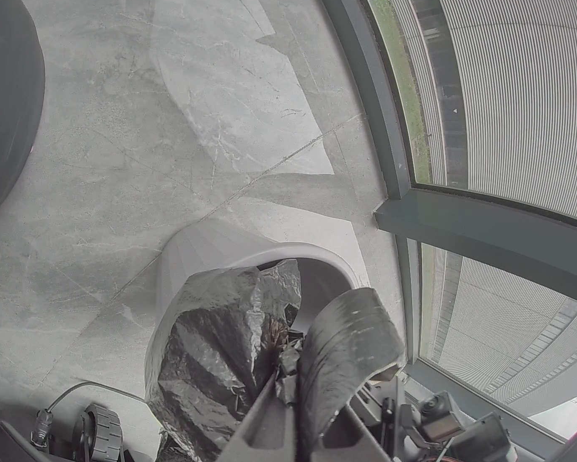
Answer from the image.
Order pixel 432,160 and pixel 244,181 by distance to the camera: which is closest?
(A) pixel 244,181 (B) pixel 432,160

A

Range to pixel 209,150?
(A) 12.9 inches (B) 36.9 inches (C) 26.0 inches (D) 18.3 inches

A

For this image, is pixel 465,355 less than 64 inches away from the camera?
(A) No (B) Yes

B

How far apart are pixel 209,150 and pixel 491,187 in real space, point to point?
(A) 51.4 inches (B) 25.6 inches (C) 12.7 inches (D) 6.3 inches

B

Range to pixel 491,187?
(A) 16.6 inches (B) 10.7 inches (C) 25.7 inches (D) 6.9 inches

A

